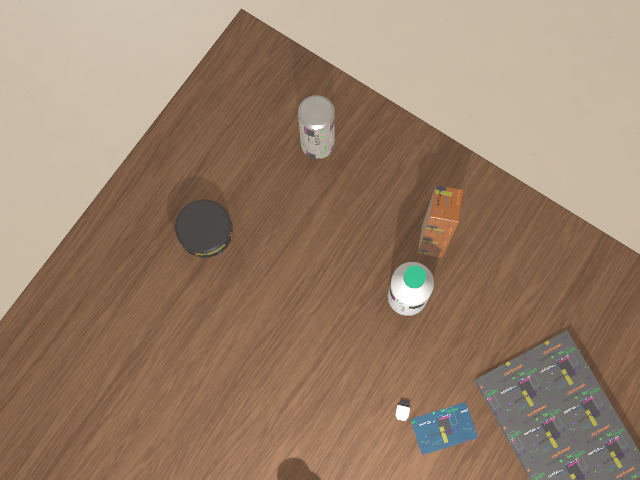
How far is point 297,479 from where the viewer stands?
4.453 ft

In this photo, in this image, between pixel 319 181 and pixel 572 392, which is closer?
pixel 572 392

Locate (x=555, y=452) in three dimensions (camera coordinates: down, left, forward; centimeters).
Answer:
(30.4, -33.7, 135.0)

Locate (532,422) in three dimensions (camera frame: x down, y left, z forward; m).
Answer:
(0.263, -0.306, 1.361)

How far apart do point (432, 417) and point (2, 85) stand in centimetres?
139.6

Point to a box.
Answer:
[440, 221]

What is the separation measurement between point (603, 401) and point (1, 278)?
1352 mm

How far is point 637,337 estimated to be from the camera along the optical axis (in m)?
1.40

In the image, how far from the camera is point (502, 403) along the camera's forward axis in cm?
136.8

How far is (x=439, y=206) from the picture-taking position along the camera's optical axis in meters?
1.25

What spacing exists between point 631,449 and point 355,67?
3.883 ft

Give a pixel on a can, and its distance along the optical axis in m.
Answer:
(317, 126), 1.354 m

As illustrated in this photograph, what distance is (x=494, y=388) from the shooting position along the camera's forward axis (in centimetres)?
137.4

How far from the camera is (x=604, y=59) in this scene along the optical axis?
222.3cm

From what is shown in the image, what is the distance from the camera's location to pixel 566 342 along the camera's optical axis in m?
1.39

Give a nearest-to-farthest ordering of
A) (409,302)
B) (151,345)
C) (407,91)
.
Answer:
(409,302) → (151,345) → (407,91)

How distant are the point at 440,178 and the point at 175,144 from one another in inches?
16.56

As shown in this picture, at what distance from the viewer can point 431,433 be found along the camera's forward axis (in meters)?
1.37

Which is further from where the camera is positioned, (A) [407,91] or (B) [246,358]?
(A) [407,91]
